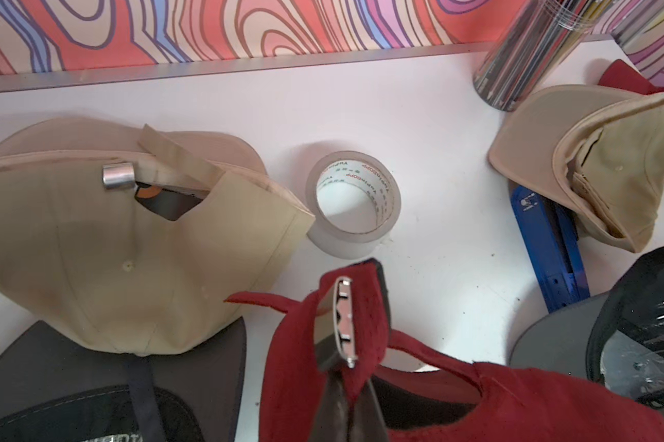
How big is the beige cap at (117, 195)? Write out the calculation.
Physical span: about 21.5 cm
Opposite edges: (70, 117), (205, 340)
Span in the image = sqrt((205 - 70)^2 + (340 - 117)^2) = 261 px
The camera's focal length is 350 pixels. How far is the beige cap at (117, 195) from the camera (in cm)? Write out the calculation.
Depth = focal length * physical span / span in the image = 350 * 21.5 / 261 = 28.8 cm
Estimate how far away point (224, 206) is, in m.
0.26
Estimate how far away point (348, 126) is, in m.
0.44
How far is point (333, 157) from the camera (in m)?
0.36
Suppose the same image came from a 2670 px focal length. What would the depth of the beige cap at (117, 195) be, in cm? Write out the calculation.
Depth = focal length * physical span / span in the image = 2670 * 21.5 / 261 = 219.9 cm
